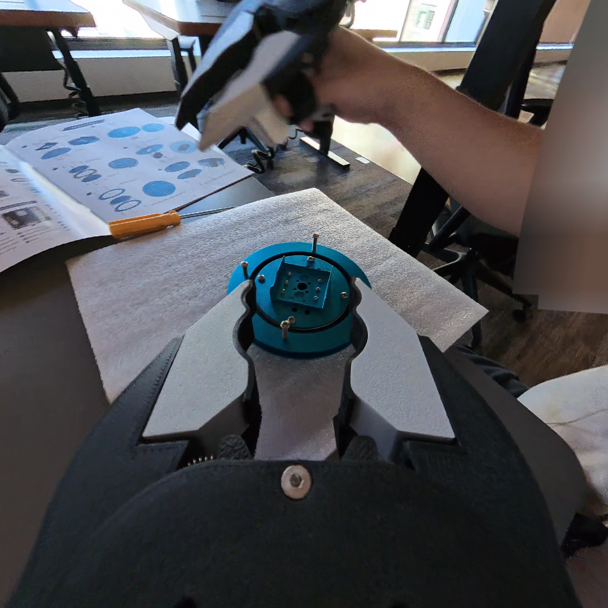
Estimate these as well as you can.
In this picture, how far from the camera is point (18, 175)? 30.8 cm
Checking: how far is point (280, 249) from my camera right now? 24.0 cm
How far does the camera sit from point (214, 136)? 19.3 cm
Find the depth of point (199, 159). 39.6 cm
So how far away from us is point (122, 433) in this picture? 6.2 cm
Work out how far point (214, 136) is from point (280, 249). 9.9 cm
